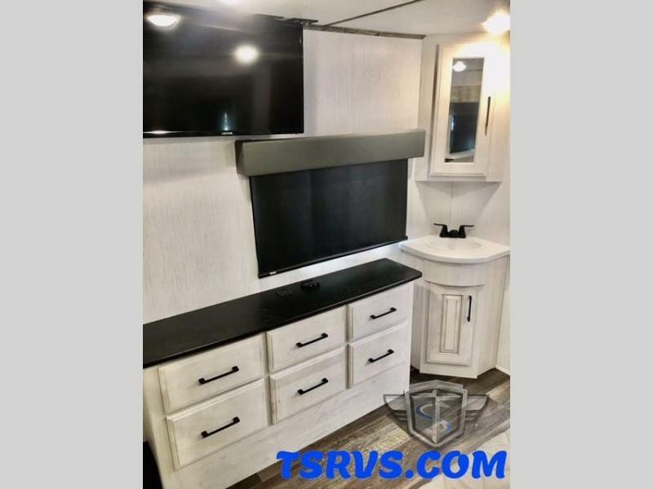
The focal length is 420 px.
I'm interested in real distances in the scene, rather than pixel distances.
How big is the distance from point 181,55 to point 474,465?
2331mm

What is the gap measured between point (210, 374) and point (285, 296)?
57cm

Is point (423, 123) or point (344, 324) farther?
point (423, 123)

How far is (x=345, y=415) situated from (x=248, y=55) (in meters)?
1.93

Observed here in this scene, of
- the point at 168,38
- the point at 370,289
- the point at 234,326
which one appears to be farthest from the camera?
the point at 370,289

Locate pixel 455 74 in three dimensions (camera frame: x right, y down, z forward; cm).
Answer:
(76, -99, 244)

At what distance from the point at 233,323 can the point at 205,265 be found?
0.32 metres

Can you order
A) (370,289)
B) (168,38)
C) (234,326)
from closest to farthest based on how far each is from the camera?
(168,38) < (234,326) < (370,289)

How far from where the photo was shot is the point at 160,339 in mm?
1815

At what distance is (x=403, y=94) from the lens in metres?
2.47

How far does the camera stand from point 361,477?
6.79 ft

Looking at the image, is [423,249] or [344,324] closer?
[344,324]

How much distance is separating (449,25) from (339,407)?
82.6 inches

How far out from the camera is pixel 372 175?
247 centimetres

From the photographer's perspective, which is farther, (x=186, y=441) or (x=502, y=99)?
(x=502, y=99)

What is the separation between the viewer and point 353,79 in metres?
2.26

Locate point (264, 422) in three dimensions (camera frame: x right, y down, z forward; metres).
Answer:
(-0.30, 0.86, 2.01)

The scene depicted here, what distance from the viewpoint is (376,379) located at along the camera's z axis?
244 cm

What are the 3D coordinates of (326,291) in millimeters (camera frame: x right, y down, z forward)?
(-2, 254, 2258)

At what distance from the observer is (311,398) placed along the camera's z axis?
2.14m

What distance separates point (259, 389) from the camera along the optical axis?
1967 mm

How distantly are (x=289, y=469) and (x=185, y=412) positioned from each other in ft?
2.20

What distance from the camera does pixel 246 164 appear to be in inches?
75.7
